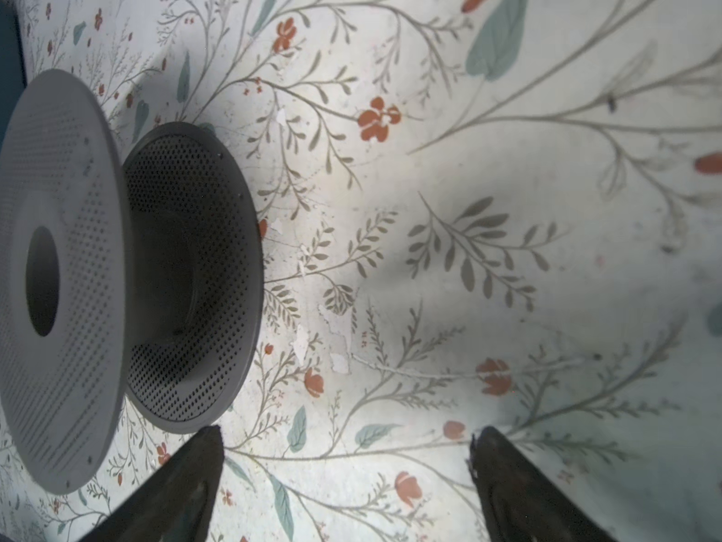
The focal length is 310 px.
Operator: In the picture from the camera on the wrist, what's the up/down difference between the grey perforated spool located at x=62, y=285 and the gripper's direction line? Give it in mm.
Robot: That's 16 mm up, gripper frame.
Operator: left/right distance from the fingertips to the grey perforated spool located at x=62, y=285
Give it in mm.
Robot: Looks like 131 mm to the left.
Operator: How far forward of the tool tip is the grey perforated spool located at x=62, y=285, along the tool axis? Give it in mm.
Robot: Roughly 65 mm ahead of the tips.
